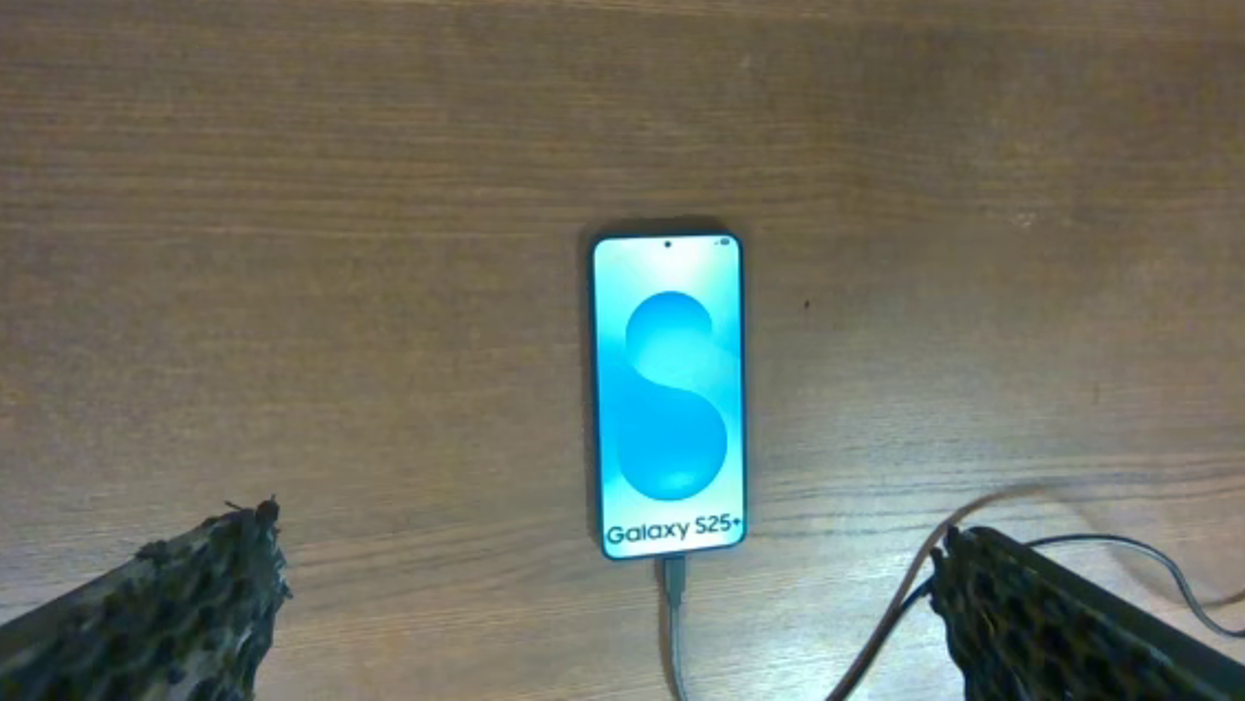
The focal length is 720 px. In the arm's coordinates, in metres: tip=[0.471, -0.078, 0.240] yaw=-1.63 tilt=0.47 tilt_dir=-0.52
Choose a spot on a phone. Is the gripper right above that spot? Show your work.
Phone: at (668, 278)
Spot straight below the gripper: (504, 357)
Offset right in the picture ≈ 0.076 m
Offset up in the picture ≈ 0.038 m
Picture right, in the arm's axes = (cos(yaw), sin(yaw)) = (cos(-1.63), sin(-1.63)) = (-0.059, -0.998)
Picture up, in the arm's axes = (-sin(yaw), cos(yaw)) = (0.998, -0.059)
Move = offset right × picture right + offset up × picture up = 0.076 × (-0.059, -0.998) + 0.038 × (0.998, -0.059) = (0.033, -0.078) m
Target = tip + move = (0.471, -0.078) + (0.033, -0.078) = (0.504, -0.156) m
Distance to move = √(0.033² + (-0.078)²) = 0.085 m
Lined up (within 0.02 m)? 0.085 ≥ 0.02, so no
